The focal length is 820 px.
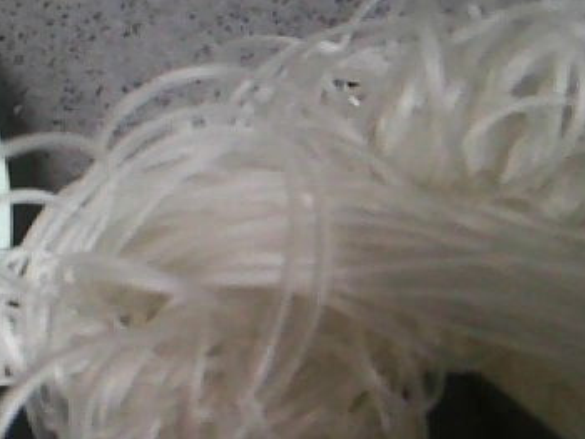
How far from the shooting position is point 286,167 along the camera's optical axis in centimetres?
12.9

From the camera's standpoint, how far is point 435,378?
0.117 metres

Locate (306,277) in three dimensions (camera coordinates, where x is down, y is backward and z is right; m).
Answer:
(0.008, -0.120, 0.002)

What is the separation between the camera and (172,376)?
11.5 centimetres

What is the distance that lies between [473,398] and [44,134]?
0.157 metres

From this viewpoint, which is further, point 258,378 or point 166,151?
point 166,151

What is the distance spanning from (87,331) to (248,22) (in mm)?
141

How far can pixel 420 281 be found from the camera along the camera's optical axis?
12.3cm

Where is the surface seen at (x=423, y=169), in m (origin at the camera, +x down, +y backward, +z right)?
(-0.008, -0.132, 0.020)

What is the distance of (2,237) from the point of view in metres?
0.197

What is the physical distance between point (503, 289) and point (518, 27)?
4.2cm

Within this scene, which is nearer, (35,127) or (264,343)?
(264,343)

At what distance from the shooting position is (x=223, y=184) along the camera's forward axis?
130 millimetres

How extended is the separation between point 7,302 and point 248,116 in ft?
0.170

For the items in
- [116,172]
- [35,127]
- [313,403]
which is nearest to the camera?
[313,403]

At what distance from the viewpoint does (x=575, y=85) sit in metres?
0.139

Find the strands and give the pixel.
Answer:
(348, 291)

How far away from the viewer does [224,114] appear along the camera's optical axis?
13.8cm
